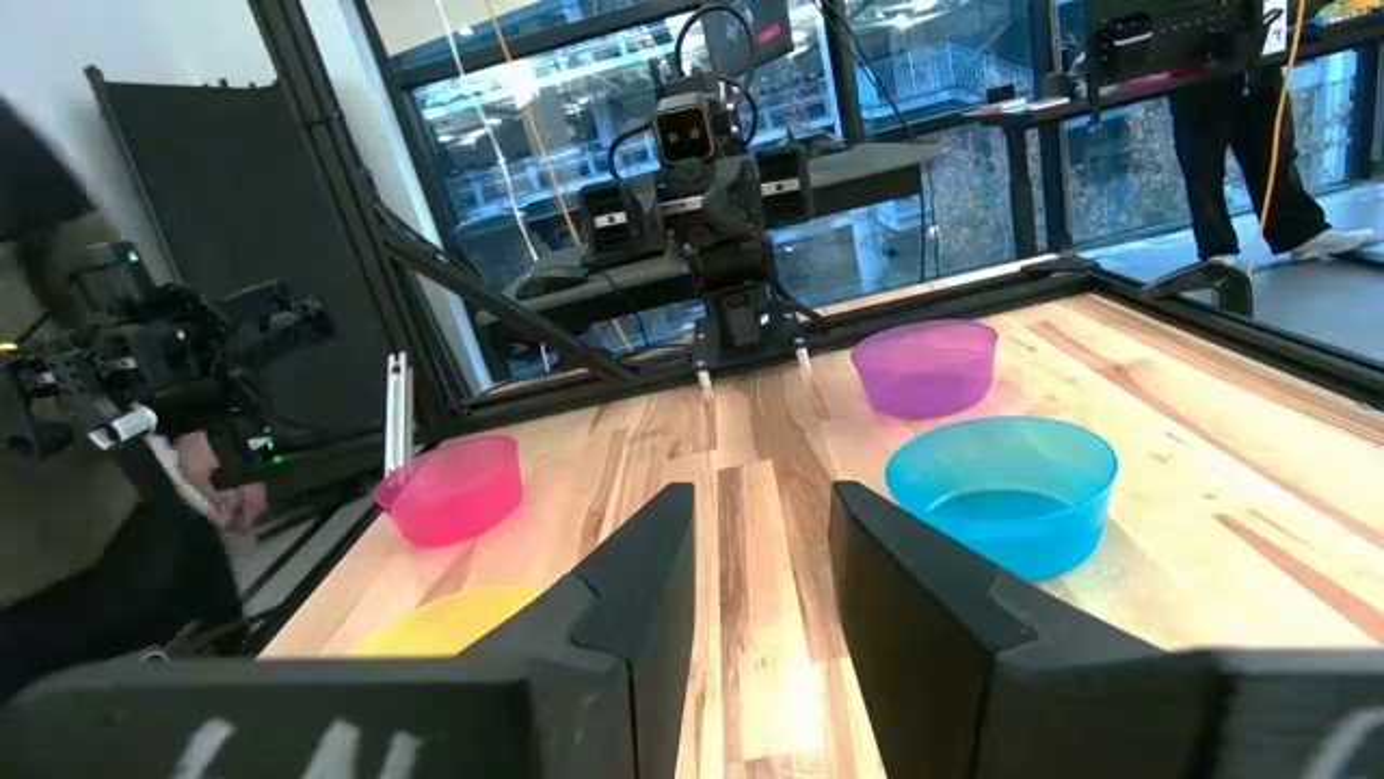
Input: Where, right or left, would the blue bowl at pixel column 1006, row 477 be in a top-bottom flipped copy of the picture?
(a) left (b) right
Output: b
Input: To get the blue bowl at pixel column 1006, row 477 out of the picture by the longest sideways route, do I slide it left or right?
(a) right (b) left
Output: b
